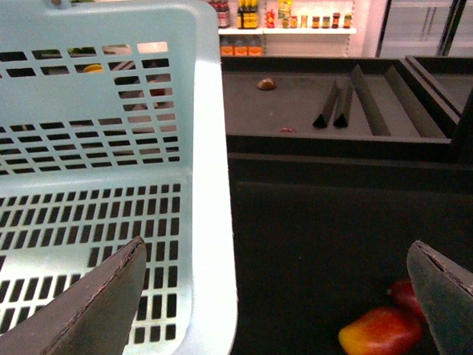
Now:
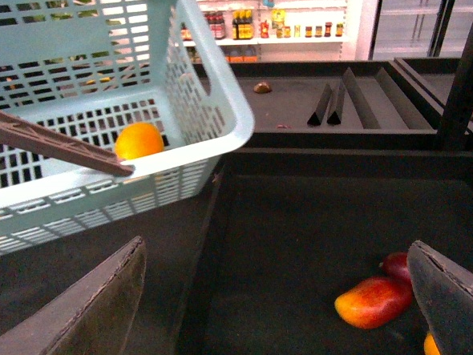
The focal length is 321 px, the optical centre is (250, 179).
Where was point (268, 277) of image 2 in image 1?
[268, 300]
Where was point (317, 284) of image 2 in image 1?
[320, 310]
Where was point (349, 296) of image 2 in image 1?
[355, 329]
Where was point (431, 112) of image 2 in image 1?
[444, 118]
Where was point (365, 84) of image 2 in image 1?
[375, 83]
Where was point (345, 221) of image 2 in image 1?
[351, 238]
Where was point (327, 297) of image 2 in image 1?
[330, 326]
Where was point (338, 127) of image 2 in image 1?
[345, 131]
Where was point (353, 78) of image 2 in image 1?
[361, 77]
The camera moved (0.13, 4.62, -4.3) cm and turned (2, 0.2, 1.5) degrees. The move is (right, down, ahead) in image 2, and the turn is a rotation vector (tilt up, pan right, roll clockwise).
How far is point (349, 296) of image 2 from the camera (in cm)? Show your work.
Same point in image 1: (355, 329)
Lens distortion: small
With the camera's turn undone = (355, 329) rotated by (-2, -0.2, -1.5) degrees = (360, 340)
Disparity in y = 340 - 296 = 44 px
Pixels from centre = 340 - 179 = 161 px
Depth = (focal length × move down - pixels from centre × move ahead) / disparity = (321 × 4.62 - 161 × (-4.3)) / 44 = (1483.02 - (-692.3)) / 44 = 2175.32 / 44 = 49.4 cm
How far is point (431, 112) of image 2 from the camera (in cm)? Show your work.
Same point in image 1: (444, 118)
Lens distortion: small
With the camera's turn undone = (444, 118) rotated by (-2, -0.2, -1.5) degrees = (440, 125)
Disparity in y = 125 - 112 = 13 px
Pixels from centre = 125 - 179 = -54 px
Depth = (focal length × move down - pixels from centre × move ahead) / disparity = (321 × 4.62 - (-54) × (-4.3)) / 13 = (1483.02 - 232.2) / 13 = 1250.82 / 13 = 96.2 cm
